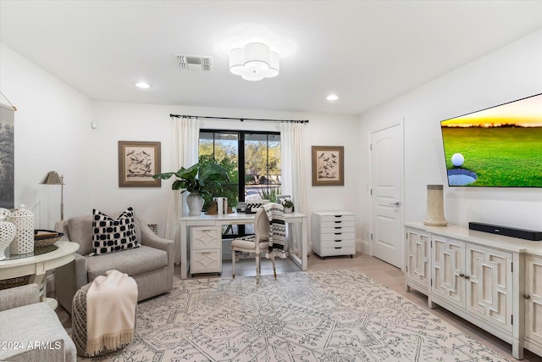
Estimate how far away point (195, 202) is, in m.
3.95
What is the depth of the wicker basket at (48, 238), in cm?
219.9
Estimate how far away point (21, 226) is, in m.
2.04
